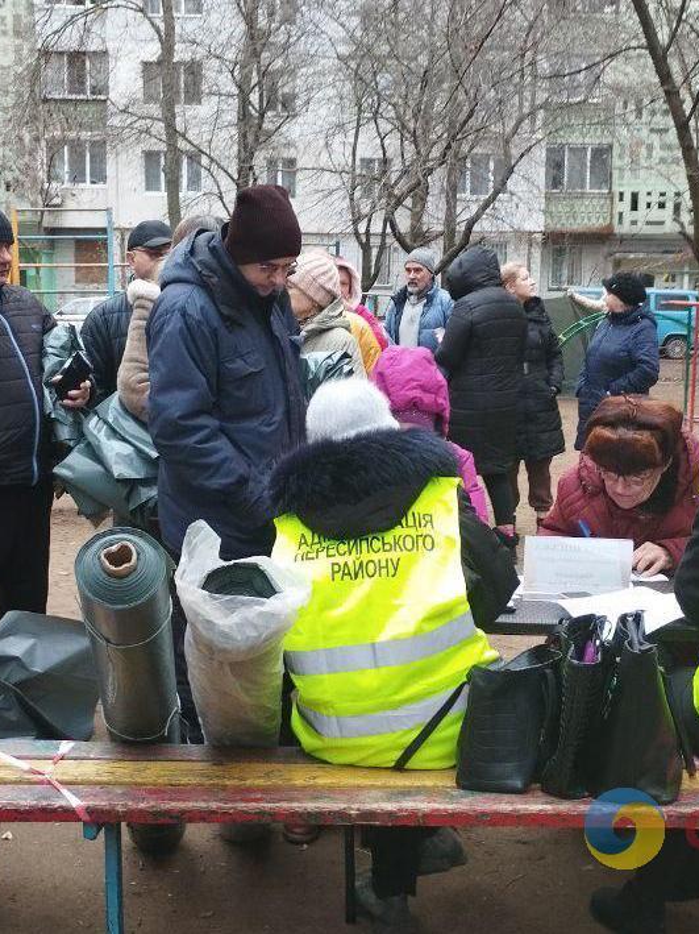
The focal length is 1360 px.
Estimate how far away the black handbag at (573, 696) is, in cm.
291.6
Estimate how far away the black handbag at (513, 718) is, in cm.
296.5
